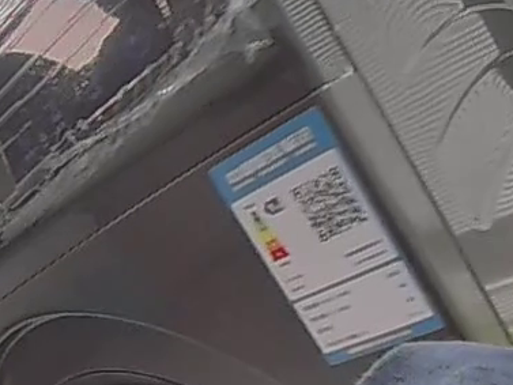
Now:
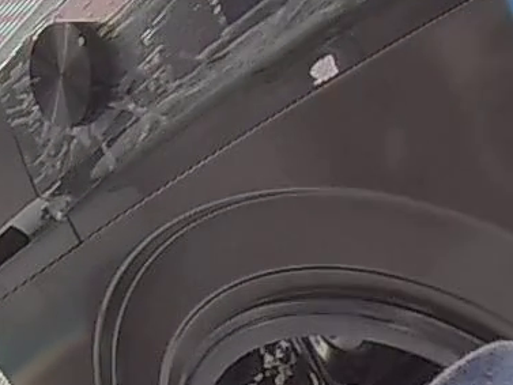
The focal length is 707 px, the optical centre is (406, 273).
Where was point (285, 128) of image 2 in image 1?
[78, 263]
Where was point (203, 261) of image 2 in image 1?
[44, 358]
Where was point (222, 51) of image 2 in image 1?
[19, 200]
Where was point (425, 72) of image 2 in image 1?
[163, 231]
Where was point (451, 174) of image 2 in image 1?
[199, 313]
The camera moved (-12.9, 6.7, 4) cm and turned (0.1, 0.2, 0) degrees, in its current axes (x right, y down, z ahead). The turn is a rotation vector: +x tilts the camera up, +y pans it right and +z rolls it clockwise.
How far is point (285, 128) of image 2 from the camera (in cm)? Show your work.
In image 1: (78, 263)
Lens distortion: too large to triangulate
Estimated depth: about 33.5 cm
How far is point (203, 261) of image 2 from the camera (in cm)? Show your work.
In image 1: (44, 358)
Lens distortion: too large to triangulate
Estimated depth: about 40.9 cm
